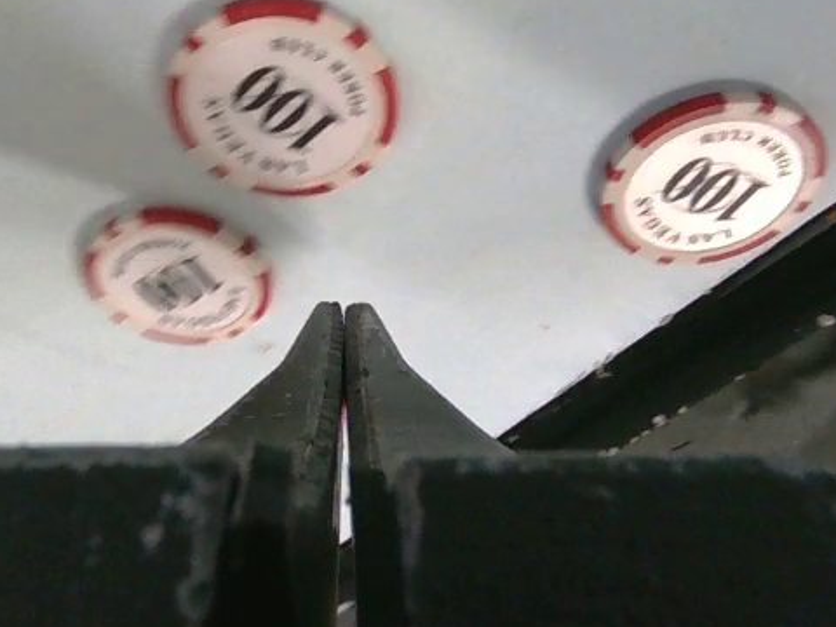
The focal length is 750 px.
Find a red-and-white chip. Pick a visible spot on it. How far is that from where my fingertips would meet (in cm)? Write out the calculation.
Where the fingertips would meet: pixel (344, 323), depth ≈ 14.9 cm
Red-and-white chip: pixel (283, 84), depth ≈ 12.9 cm
Ahead = object depth − fingertip depth = 12.9 − 14.9 = -2.0 cm
Right of the fingertips ≈ -1.0 cm
Down from the fingertips ≈ -4.3 cm
Straight-line distance = √(ahead² + right² + down²) = √((-2.0)² + (-1.0)² + (-4.3)²) = 4.8 cm
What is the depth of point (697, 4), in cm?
11.8
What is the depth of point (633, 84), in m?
0.13
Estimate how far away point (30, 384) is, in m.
0.19
